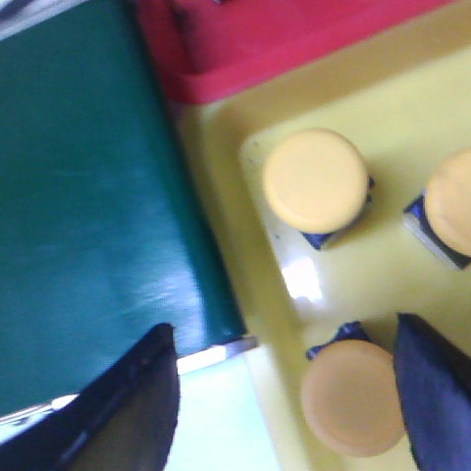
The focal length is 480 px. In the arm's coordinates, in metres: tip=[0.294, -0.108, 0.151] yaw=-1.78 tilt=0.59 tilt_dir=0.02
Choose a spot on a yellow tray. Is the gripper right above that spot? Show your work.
Yellow tray: pixel (464, 76)
Going straight down, the gripper lands at: (317, 347)
Error right in the image ≈ 0.073 m
Error up in the image ≈ 0.132 m
Image right, in the arm's axes = (cos(yaw), sin(yaw)) = (cos(-1.78), sin(-1.78)) = (-0.208, -0.978)
Image up, in the arm's axes = (-sin(yaw), cos(yaw)) = (0.978, -0.208)
Move = error right × image right + error up × image up = 0.073 × (-0.208, -0.978) + 0.132 × (0.978, -0.208) = (0.114, -0.099) m
New position = tip + move = (0.294, -0.108) + (0.114, -0.099) = (0.408, -0.207) m
Distance to move = √(0.114² + (-0.099)²) = 0.151 m
Lined up (within 0.02 m)? 0.151 ≥ 0.02, so no
